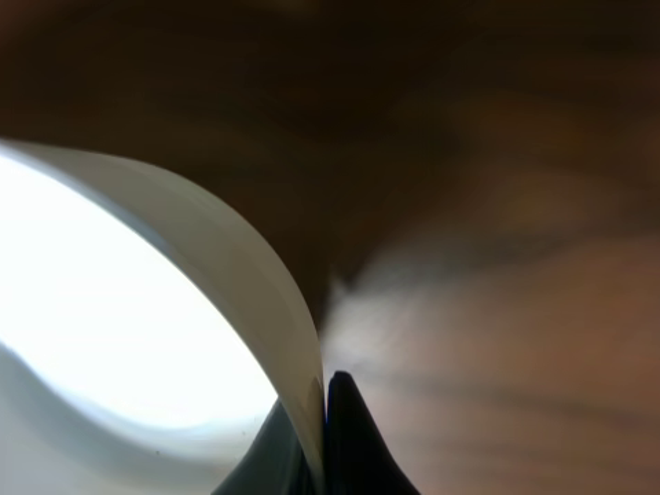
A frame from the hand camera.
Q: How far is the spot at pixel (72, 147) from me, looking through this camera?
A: around 10.4 centimetres
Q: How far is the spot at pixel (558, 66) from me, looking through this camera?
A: around 8.8 centimetres
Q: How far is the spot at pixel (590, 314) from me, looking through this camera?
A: around 11.0 centimetres
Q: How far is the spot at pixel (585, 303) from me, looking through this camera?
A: around 10.9 centimetres
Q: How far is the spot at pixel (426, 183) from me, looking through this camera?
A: around 10.0 centimetres
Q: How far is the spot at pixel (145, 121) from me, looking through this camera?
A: around 9.9 centimetres
